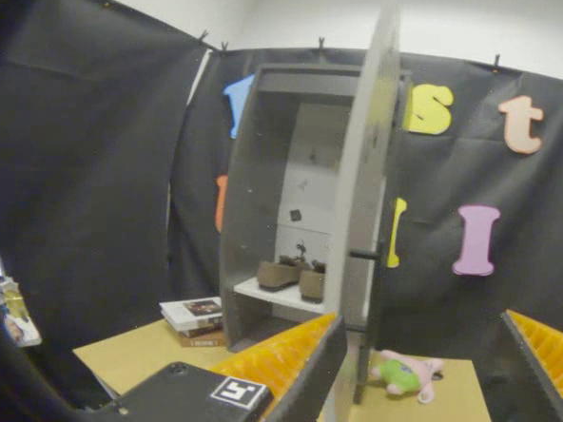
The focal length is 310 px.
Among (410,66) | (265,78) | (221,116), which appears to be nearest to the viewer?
(265,78)

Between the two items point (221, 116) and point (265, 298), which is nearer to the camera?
point (265, 298)

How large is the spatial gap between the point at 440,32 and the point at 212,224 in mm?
1499

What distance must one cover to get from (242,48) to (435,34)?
0.999 m

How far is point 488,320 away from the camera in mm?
933

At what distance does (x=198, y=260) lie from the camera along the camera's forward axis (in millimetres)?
1450

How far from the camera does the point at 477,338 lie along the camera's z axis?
3.120 ft

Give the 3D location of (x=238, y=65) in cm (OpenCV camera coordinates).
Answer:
(-29.8, -81.4, 143.7)

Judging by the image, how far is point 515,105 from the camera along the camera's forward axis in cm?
86.9

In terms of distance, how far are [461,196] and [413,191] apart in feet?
0.601

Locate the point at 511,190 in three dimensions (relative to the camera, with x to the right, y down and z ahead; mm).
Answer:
(805, -87, 887)

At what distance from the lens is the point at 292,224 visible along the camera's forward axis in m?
1.030

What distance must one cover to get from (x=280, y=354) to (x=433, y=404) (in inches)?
31.98

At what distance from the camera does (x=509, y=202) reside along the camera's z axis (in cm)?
89.2

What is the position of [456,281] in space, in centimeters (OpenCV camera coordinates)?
(62.7, 31.4, 99.2)

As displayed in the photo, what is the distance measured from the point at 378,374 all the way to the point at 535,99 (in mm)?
1274

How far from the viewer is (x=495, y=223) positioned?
36.31 inches

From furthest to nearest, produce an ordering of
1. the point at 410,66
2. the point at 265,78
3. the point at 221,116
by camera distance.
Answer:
the point at 221,116 → the point at 410,66 → the point at 265,78

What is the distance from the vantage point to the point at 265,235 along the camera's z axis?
3.230ft

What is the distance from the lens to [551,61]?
0.863 meters

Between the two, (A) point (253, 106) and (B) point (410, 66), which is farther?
(B) point (410, 66)

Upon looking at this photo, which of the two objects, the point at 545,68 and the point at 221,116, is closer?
the point at 545,68

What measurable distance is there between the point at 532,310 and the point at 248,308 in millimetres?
1033
